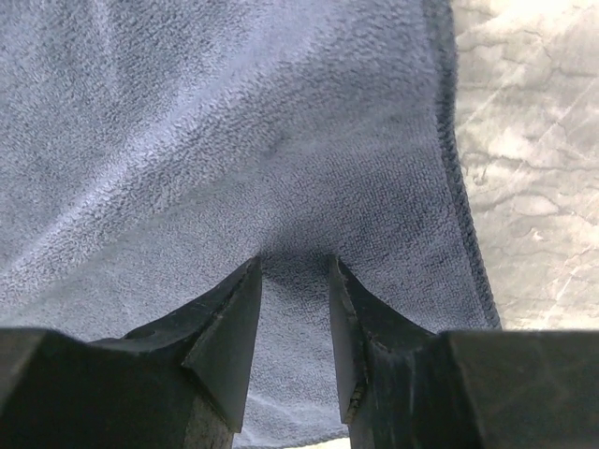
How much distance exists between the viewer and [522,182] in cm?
12.5

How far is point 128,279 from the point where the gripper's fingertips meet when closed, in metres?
0.079

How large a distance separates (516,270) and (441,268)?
29mm

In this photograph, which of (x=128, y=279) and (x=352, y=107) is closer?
(x=352, y=107)

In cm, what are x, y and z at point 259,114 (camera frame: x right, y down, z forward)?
(-1.5, -3.5, 11.7)

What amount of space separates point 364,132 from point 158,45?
0.232 ft

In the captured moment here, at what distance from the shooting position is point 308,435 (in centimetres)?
20.9

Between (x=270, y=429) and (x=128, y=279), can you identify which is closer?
(x=128, y=279)

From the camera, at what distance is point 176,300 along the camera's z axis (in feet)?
0.563

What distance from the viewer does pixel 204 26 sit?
0.111m

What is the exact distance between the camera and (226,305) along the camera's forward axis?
0.314 ft

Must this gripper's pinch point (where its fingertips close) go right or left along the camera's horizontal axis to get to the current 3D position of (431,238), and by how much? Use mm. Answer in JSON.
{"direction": "right", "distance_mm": 52}

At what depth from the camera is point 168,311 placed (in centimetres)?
17.6

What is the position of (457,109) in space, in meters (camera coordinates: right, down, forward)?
(0.047, -0.036, 0.115)

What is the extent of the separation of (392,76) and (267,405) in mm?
176

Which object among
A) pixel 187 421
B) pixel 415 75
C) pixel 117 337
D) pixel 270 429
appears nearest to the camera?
pixel 187 421

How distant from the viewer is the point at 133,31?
11.2 centimetres

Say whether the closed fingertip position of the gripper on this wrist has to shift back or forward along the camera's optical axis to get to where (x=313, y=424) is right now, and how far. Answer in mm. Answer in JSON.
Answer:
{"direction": "forward", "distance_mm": 54}

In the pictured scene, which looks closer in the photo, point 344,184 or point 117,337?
point 344,184

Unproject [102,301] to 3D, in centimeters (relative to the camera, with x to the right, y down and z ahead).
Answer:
(-10.0, 3.9, 17.8)

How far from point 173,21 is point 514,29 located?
100 mm

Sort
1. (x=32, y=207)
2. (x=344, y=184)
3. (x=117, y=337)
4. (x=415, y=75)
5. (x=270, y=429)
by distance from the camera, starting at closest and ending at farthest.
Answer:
(x=415, y=75) < (x=344, y=184) < (x=32, y=207) < (x=117, y=337) < (x=270, y=429)

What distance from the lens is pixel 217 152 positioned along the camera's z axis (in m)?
0.126

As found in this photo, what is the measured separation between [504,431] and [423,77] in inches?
4.00

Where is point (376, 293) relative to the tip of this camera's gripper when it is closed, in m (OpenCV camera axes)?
(0.034, 0.011, 0.004)

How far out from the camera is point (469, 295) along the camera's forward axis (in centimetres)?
14.8

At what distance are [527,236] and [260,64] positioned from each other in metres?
0.112
